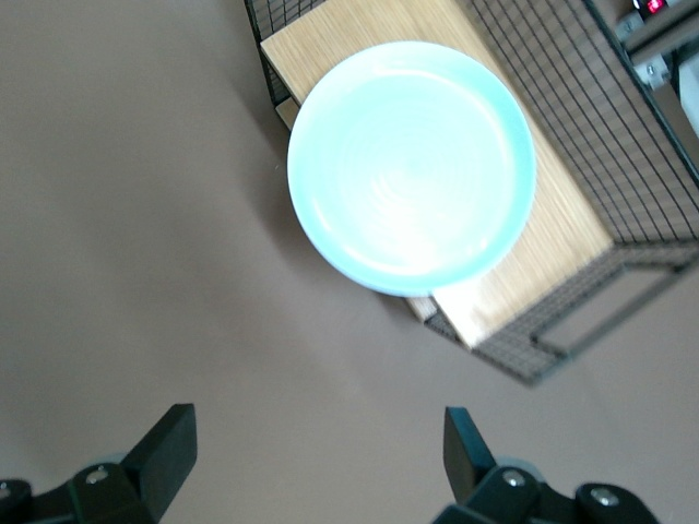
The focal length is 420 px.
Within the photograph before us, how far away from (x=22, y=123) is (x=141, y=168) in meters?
0.13

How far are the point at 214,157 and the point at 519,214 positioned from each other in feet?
1.08

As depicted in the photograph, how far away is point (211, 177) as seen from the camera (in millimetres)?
469

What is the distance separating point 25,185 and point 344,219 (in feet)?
1.26

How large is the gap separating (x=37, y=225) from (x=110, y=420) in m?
0.23

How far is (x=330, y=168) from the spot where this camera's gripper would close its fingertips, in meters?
0.18

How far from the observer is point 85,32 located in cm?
45.5

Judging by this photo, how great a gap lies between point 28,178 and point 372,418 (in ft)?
1.52

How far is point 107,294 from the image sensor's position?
461mm

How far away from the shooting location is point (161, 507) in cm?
12.2

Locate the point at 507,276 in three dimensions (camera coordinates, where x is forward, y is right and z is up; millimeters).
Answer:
(344, 127, -11)

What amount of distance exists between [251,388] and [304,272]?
0.14 metres

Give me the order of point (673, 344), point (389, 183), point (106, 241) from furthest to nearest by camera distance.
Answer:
point (673, 344)
point (106, 241)
point (389, 183)

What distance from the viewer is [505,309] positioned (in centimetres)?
34.4

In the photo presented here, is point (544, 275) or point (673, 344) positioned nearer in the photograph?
point (544, 275)

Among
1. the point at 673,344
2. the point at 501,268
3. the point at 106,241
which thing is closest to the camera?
the point at 501,268

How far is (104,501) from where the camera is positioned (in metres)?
0.10

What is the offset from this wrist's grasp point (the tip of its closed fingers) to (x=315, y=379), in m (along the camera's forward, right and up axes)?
(0.318, -0.032, -0.072)

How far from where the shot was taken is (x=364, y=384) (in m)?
0.49

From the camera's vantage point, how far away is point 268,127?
473mm

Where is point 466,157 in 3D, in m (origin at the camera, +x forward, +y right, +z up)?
(0.305, 0.083, 0.077)

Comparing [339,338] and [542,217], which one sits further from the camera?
[339,338]

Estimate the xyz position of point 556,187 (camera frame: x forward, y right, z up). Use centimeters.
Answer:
(34.9, 17.0, 6.4)

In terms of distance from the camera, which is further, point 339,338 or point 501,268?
point 339,338

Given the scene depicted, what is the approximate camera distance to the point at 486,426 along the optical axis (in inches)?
19.67

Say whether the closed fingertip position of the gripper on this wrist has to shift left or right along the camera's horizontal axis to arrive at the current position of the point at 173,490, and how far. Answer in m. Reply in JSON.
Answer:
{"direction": "left", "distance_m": 0.045}

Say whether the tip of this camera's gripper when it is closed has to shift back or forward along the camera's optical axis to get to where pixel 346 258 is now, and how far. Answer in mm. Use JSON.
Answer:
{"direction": "forward", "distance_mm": 132}
